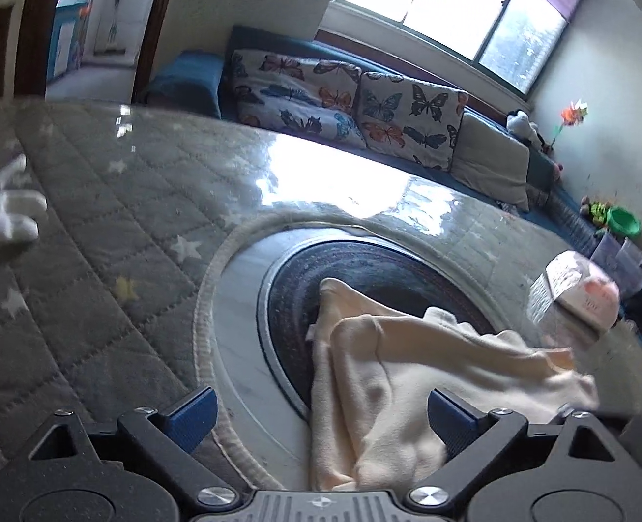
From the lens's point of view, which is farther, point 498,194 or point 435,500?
point 498,194

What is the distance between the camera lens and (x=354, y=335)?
0.743 feet

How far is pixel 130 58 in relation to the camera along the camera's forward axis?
2.882 m

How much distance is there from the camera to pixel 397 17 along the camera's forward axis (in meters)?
2.250

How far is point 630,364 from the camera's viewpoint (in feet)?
1.364

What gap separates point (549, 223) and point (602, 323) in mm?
2021

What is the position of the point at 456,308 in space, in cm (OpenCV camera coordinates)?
(13.2, 4.4, 33.5)

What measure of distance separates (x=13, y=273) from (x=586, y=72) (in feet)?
11.365

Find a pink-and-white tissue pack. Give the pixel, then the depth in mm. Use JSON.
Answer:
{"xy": [576, 292], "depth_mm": 425}

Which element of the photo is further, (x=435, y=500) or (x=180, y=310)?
(x=180, y=310)

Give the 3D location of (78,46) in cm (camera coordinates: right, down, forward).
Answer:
(-220.4, -206.9, 237.2)

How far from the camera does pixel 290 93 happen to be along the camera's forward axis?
148.8 cm

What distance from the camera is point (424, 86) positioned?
1.714 m

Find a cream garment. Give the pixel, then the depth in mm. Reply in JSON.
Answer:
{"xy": [419, 365], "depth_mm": 235}

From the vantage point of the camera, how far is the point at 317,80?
156.8 cm

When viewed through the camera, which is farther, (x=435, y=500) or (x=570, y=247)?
(x=570, y=247)

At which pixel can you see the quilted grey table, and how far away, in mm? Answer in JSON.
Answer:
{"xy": [74, 253], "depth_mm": 214}

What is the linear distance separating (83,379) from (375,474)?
15.7 centimetres

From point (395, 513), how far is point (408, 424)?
0.469 feet

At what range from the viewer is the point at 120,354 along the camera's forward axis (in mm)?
176
